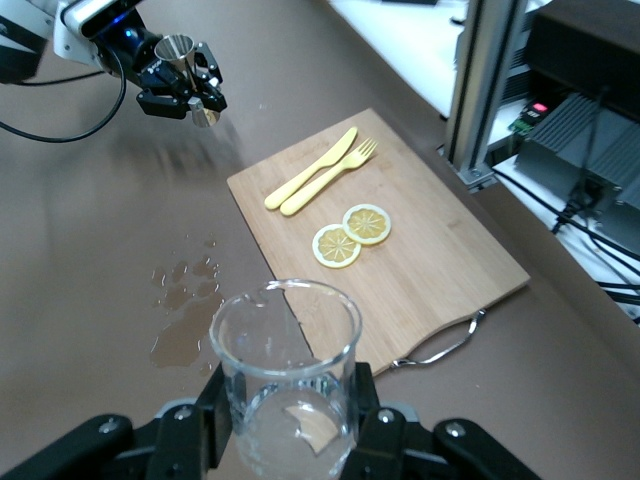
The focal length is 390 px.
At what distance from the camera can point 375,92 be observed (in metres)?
0.610

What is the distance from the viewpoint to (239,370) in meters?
0.126

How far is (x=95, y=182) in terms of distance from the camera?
0.607 meters

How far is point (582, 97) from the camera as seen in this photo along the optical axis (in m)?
0.472

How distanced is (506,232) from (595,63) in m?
0.216

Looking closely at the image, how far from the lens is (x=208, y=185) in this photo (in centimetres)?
56.6

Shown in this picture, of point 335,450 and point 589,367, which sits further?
point 589,367

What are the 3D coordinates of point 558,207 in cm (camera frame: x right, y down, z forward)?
(28.5, -4.2, 46.4)

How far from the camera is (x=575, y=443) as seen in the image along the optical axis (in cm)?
34.3

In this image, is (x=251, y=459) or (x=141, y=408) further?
(x=141, y=408)

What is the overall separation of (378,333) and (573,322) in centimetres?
20.0

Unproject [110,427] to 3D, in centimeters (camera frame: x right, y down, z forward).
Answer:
(-5.8, 5.1, 10.5)

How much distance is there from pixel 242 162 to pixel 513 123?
39.1cm

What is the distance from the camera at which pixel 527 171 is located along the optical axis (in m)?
0.485

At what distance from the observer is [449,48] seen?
645mm

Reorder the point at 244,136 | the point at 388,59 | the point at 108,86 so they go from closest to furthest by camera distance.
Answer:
the point at 244,136
the point at 388,59
the point at 108,86

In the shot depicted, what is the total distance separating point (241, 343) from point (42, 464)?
0.245 ft
